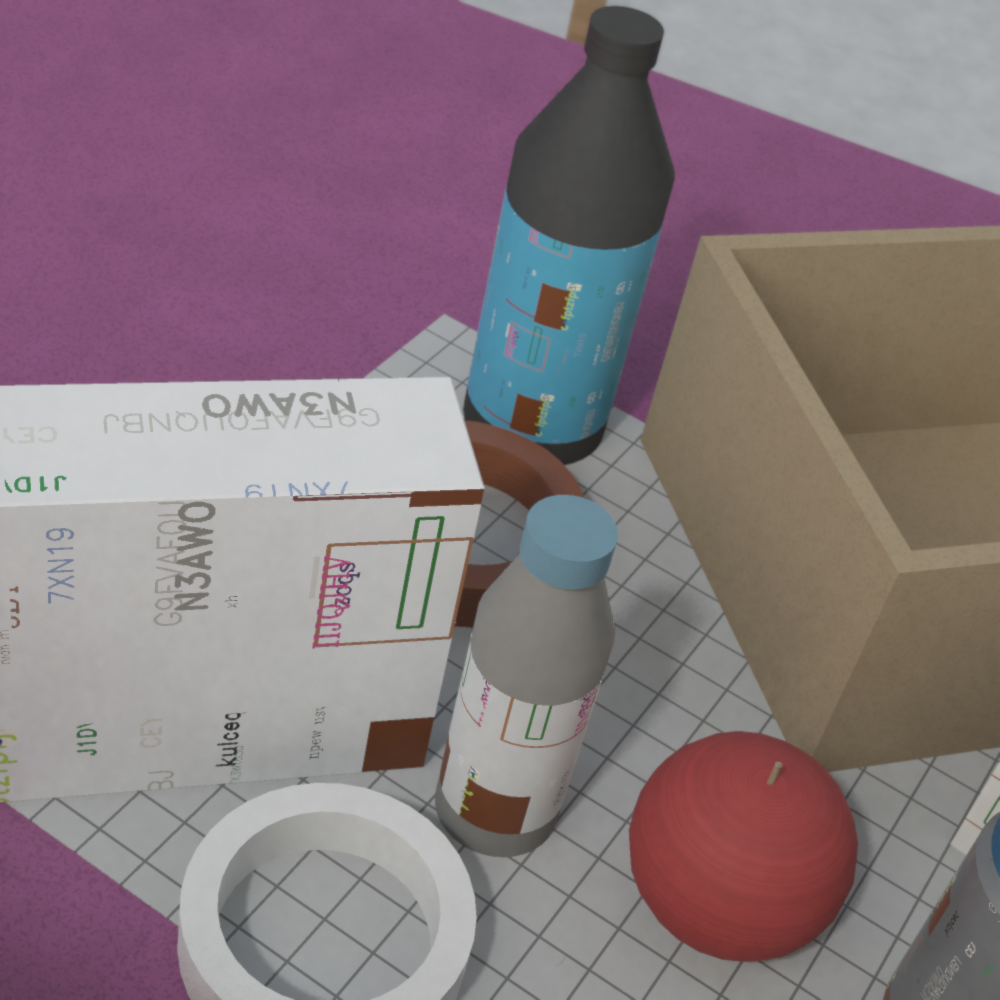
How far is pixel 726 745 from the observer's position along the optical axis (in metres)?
0.60

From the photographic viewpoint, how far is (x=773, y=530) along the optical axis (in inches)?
27.30

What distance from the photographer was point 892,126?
2.67 meters

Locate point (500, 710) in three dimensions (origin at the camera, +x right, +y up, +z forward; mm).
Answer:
(0, -72, 580)

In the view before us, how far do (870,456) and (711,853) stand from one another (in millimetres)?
315

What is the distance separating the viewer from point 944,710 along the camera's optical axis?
0.68 meters

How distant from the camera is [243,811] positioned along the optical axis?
602 millimetres

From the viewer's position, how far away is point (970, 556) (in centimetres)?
61.7

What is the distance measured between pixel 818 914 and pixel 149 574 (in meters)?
0.25

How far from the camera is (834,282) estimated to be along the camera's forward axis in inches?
30.11

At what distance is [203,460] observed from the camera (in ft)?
1.78

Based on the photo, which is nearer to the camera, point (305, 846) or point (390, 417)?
point (390, 417)

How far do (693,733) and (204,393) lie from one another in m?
0.25

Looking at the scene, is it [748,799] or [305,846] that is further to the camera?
[305,846]

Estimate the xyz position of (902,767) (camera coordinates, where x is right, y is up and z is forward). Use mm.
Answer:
(165, -110, 698)

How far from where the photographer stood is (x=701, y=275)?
739 millimetres

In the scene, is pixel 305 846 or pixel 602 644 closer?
pixel 602 644

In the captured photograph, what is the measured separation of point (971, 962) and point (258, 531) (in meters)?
0.27

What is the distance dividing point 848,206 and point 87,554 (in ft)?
1.98

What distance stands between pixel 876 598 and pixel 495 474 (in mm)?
211

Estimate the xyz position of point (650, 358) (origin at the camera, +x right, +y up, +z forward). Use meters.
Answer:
(0.077, 0.072, 0.867)
